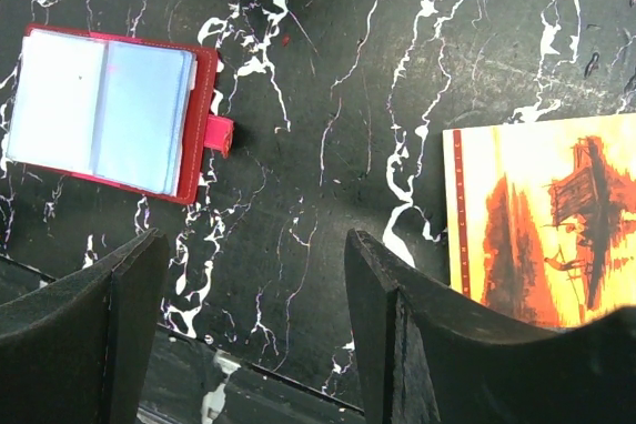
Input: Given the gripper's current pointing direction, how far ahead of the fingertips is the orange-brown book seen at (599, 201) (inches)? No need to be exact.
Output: 2 in
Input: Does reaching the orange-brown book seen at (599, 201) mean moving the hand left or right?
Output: Right
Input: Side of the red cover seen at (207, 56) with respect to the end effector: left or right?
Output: Left
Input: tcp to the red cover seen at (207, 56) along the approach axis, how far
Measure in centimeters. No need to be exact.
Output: 18 cm
